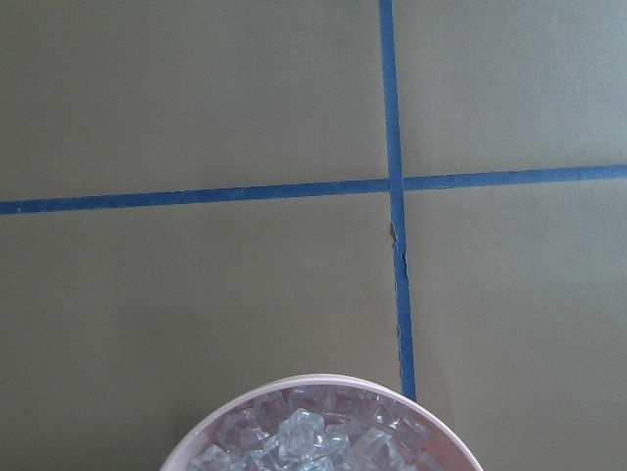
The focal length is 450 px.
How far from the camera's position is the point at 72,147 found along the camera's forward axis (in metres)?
0.349

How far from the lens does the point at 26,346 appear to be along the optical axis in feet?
1.130

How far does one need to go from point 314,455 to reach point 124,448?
0.534 ft

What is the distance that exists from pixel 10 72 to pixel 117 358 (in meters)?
0.237

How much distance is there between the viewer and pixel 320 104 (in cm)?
34.8

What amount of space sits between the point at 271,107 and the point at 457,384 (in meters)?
0.252

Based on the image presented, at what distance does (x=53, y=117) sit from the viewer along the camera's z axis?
35.0 centimetres

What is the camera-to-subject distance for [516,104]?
0.346 metres

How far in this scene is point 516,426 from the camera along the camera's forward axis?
33.8cm

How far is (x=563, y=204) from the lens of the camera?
0.344 meters

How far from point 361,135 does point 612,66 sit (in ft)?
0.657

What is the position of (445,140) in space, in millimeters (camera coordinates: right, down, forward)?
(100, -71, 346)

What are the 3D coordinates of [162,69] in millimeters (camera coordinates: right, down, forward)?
(-118, -127, 350)

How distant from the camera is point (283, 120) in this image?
348 millimetres

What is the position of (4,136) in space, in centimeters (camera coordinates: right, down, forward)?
(-24.0, -7.5, 35.0)

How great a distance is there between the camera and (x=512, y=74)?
34.7 centimetres

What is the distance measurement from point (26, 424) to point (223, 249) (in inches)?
7.86

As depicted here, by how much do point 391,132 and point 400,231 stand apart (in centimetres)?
7.5
